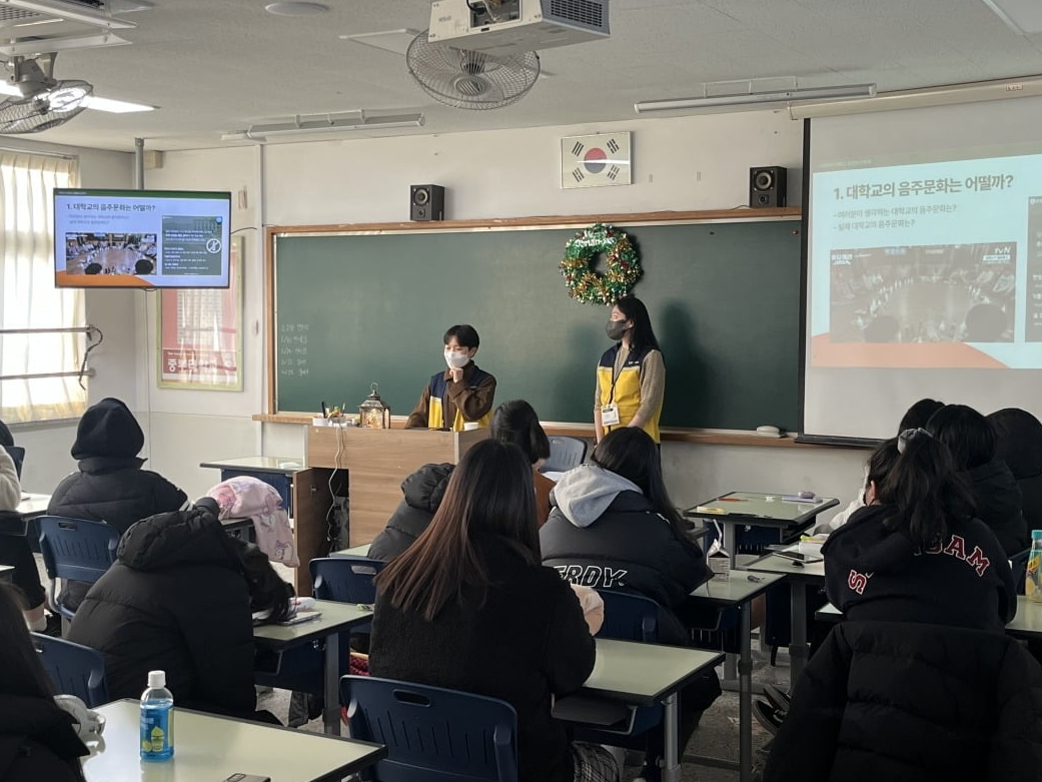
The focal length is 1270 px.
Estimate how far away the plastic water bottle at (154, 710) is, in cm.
250.2
